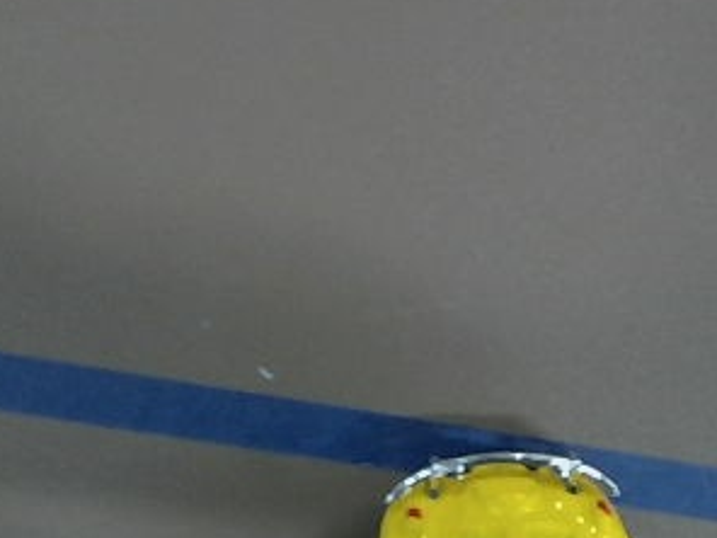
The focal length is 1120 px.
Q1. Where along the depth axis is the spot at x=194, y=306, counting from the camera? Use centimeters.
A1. 20cm.

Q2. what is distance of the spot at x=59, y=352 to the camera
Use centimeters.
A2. 20cm.

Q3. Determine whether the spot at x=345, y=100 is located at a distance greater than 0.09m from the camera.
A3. Yes.

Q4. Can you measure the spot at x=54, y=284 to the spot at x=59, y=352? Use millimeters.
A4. 12mm.

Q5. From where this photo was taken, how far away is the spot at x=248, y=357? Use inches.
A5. 8in.

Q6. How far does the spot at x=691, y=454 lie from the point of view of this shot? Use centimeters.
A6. 20cm.

